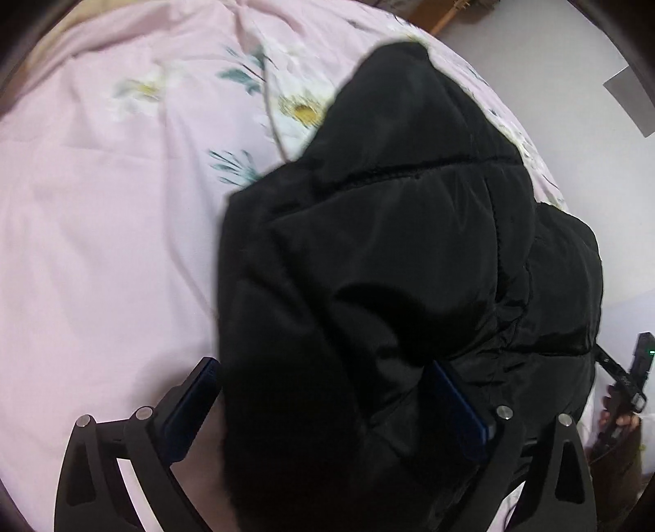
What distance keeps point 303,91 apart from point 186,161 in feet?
0.452

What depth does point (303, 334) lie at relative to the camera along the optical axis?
0.096 meters

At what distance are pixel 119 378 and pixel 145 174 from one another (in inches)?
4.91

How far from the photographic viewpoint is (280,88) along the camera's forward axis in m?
0.170

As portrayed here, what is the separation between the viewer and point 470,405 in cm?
6.8

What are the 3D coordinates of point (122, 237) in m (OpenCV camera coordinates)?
(-0.119, -0.028, 0.111)

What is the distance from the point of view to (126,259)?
0.111 m

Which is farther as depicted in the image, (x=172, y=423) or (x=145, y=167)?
(x=145, y=167)

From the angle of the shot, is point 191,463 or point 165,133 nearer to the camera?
point 191,463

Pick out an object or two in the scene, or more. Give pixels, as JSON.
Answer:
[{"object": "black jacket", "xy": [389, 266]}]

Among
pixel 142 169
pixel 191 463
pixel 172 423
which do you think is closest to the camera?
pixel 172 423

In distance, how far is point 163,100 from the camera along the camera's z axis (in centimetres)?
12.6

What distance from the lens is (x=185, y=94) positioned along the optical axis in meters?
0.125

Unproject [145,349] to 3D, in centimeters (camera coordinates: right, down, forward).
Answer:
(-9.6, 3.4, 10.6)

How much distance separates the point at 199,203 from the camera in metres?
0.127

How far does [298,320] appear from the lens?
96 mm

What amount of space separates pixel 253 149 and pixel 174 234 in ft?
0.249
